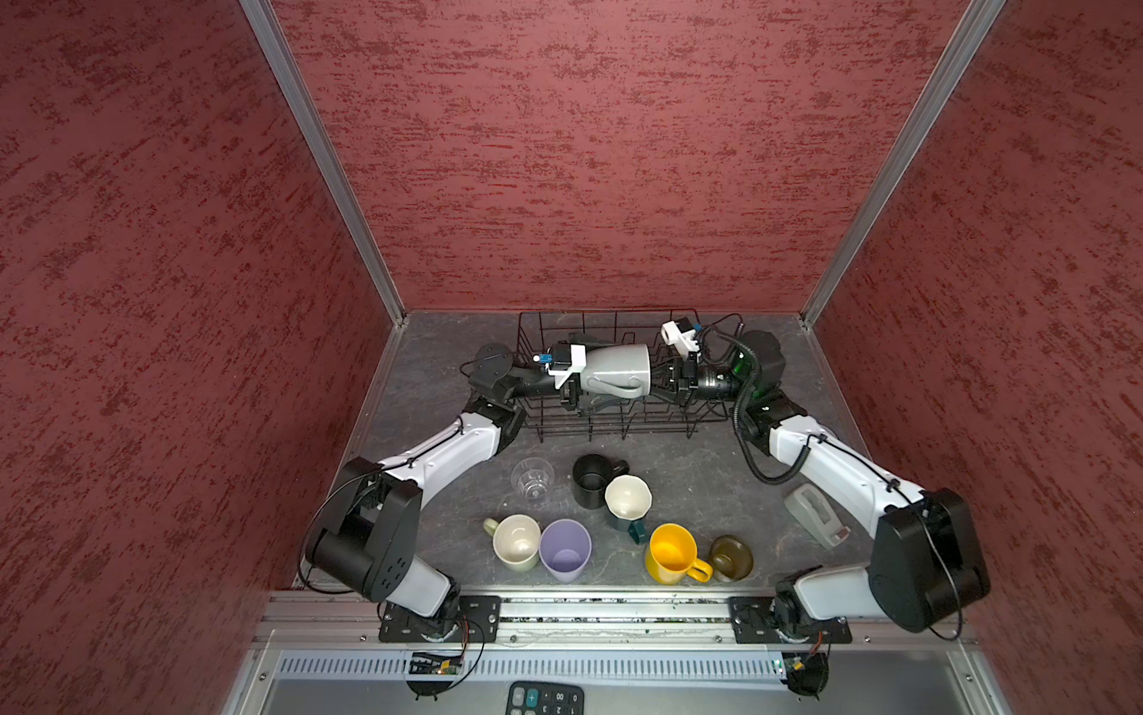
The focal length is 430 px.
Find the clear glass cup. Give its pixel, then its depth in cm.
(533, 479), 91.5 cm
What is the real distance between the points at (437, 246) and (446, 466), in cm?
74.3
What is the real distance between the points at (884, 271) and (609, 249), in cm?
63.5
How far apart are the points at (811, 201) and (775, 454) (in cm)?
69.2
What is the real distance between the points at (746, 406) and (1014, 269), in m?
0.49
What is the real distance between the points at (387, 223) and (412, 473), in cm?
78.2
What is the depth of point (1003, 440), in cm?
69.7
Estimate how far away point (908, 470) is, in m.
0.90
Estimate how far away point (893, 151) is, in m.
0.91
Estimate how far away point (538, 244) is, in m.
1.09
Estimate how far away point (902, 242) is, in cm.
92.8
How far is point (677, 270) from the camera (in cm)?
115.6
